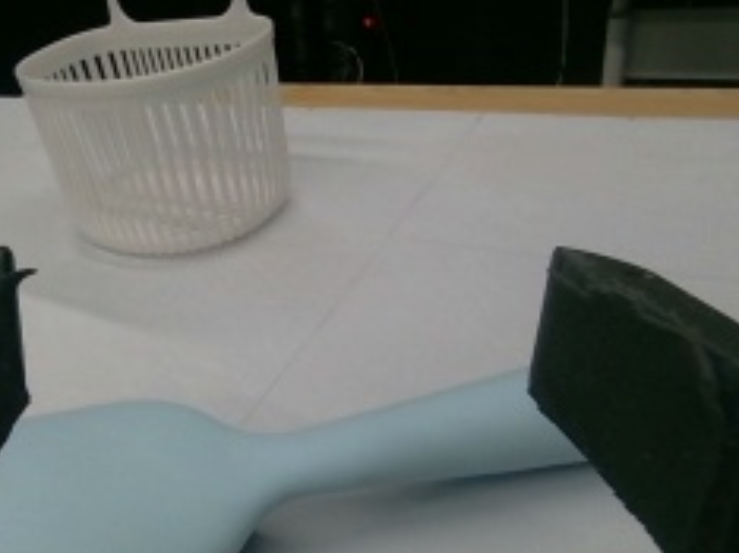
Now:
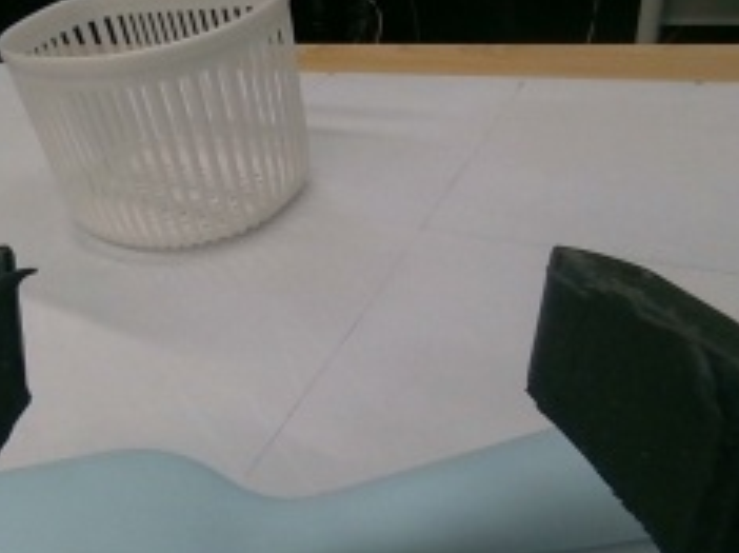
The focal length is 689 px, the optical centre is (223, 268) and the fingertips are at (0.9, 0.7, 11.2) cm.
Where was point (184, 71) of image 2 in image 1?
[181, 98]
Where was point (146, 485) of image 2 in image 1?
[150, 423]
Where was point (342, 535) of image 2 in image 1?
[317, 456]
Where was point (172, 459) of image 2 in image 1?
[172, 407]
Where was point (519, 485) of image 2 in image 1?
[469, 417]
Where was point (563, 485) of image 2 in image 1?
[506, 417]
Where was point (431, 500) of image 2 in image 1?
[393, 430]
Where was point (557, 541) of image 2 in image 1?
[504, 464]
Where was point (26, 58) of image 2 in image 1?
[44, 82]
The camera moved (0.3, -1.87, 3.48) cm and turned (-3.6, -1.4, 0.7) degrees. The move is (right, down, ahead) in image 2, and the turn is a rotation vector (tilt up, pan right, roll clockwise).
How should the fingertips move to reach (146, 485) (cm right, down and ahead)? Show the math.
In image 1: (150, 423)
Lens distortion: small
With the camera's turn undone = (150, 423) rotated by (3.6, 1.4, -0.7) degrees = (169, 379)
Shift in y = 379 - 485 = -106 px
Pixels from centre = 379 - 268 = 111 px
Depth = (focal length * move down - pixels from centre * move ahead) / shift = (689 * (-1.87) - 111 * 3.48) / (-106) = (-1288.43 - 386.28) / (-106) = -1674.71 / (-106) = 15.8 cm
Right of the camera = (x - centre x) * depth / focal length = (146 - 223) * 15.8 / 689 = -1.8 cm
Down from the camera = (y - centre y) * depth / focal length = (485 - 268) * 15.8 / 689 = 5.0 cm
From the fingertips = (right, down, depth) - fingertips = (-1.8, 5.0, 15.8) - (0.9, 0.7, 11.2) = (-2.7, 4.3, 4.6) cm
Between the fingers? no
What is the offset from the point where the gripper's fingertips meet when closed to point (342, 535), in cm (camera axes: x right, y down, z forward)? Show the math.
In image 1: (317, 456)
Lens distortion: small
With the camera's turn undone = (317, 456) rotated by (3.6, 1.4, -0.7) degrees = (335, 410)
Shift in y = 410 - 535 = -125 px
Pixels from centre = 410 - 268 = 142 px
Depth = (focal length * move down - pixels from centre * move ahead) / shift = (689 * (-1.87) - 142 * 3.48) / (-125) = (-1288.43 - 494.16) / (-125) = -1782.59 / (-125) = 14.3 cm
Right of the camera = (x - centre x) * depth / focal length = (342 - 223) * 14.3 / 689 = 2.5 cm
Down from the camera = (y - centre y) * depth / focal length = (535 - 268) * 14.3 / 689 = 5.5 cm
From the fingertips = (right, down, depth) - fingertips = (2.5, 5.5, 14.3) - (0.9, 0.7, 11.2) = (1.6, 4.8, 3.1) cm
Between the fingers? no
